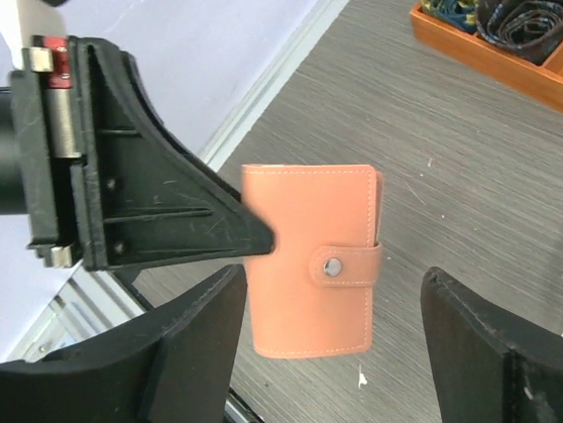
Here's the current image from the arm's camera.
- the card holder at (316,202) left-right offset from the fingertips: Left 8 millimeters
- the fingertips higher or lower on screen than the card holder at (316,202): Lower
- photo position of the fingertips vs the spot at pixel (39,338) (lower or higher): Higher
